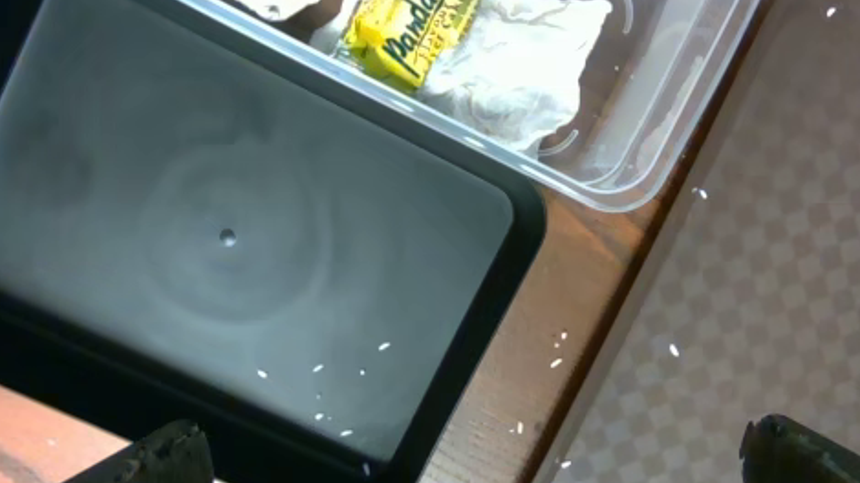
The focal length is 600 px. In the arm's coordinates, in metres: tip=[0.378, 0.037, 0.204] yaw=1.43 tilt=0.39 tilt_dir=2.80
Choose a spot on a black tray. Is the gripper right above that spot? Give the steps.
Black tray: at (185, 224)
Where the gripper would land: (435, 275)
Offset right in the picture ≈ -0.126 m
Offset up in the picture ≈ 0.026 m
Picture right, in the arm's axes = (cos(yaw), sin(yaw)) = (cos(1.43), sin(1.43)) = (0.140, 0.990)
Picture up, in the arm's axes = (-sin(yaw), cos(yaw)) = (-0.990, 0.140)
Move = offset right × picture right + offset up × picture up = -0.126 × (0.140, 0.990) + 0.026 × (-0.990, 0.140) = (-0.043, -0.121) m
Target = tip + move = (0.378, 0.037) + (-0.043, -0.121) = (0.335, -0.084) m
Length of the move = √((-0.043)² + (-0.121)²) = 0.128 m
Lined up (within 0.02 m)? 0.128 ≥ 0.02, so no
